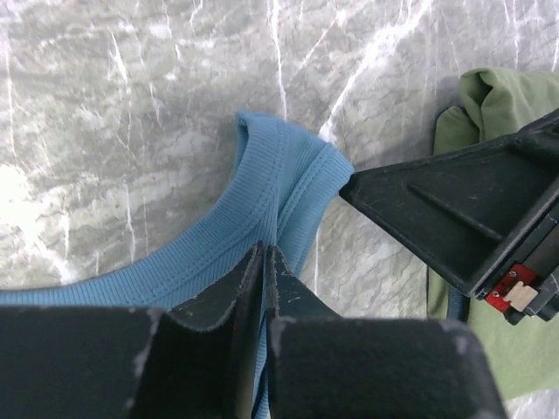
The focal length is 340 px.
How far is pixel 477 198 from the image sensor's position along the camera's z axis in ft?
0.468

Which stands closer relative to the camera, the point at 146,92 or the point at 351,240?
the point at 146,92

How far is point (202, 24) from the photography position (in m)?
0.152

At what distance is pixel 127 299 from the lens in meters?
0.146

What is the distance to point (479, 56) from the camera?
9.88 inches

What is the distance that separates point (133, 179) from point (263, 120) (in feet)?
0.205

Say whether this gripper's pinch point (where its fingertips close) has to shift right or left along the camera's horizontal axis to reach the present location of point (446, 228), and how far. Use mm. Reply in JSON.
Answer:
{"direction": "right", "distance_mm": 79}

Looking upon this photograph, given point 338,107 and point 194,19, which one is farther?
point 338,107

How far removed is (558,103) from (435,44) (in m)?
0.097

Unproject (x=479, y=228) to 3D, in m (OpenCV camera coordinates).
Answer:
(0.082, 0.007, 0.137)

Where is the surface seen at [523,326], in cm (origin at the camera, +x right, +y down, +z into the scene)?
(16.8, 7.9, 23.1)

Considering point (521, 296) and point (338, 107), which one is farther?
point (338, 107)

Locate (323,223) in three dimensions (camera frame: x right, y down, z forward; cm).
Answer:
(2.6, 0.6, 19.6)

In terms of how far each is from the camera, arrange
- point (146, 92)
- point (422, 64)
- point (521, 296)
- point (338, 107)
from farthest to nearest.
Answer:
point (422, 64)
point (338, 107)
point (146, 92)
point (521, 296)

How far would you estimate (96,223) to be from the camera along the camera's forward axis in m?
0.139

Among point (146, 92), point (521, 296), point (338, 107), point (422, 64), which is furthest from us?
point (422, 64)

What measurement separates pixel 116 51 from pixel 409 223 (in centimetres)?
14.5

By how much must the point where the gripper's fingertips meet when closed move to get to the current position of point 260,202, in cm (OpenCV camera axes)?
(-0.2, -2.2, 0.5)

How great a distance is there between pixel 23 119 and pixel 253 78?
0.318ft

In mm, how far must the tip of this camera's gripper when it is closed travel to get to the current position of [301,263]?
33

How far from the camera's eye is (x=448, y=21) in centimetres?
23.1

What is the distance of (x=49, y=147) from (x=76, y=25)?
0.157 feet

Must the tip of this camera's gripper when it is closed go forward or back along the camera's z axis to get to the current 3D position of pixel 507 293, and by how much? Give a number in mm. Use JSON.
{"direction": "back", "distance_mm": 28}

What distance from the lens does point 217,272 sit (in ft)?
0.521

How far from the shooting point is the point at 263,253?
5.29 inches

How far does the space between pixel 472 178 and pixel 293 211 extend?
81 mm

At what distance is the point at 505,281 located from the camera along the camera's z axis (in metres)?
0.125
